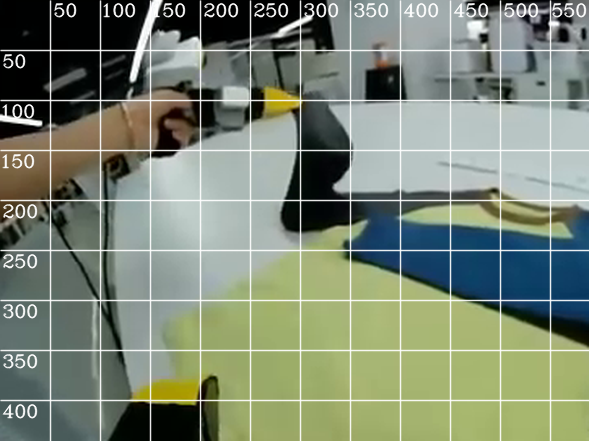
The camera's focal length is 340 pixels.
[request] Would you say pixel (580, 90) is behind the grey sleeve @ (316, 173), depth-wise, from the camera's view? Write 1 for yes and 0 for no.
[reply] 1
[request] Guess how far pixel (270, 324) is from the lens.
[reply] 31.2 centimetres
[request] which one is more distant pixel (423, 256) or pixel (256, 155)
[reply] pixel (256, 155)
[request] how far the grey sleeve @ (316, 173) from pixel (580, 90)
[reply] 220.3 centimetres
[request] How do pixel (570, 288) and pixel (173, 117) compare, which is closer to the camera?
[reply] pixel (570, 288)
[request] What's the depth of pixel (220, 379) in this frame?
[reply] 26.7 centimetres
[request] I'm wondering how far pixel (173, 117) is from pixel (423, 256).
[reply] 30.2 centimetres
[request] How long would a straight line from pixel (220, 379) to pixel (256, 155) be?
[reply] 84.2 centimetres
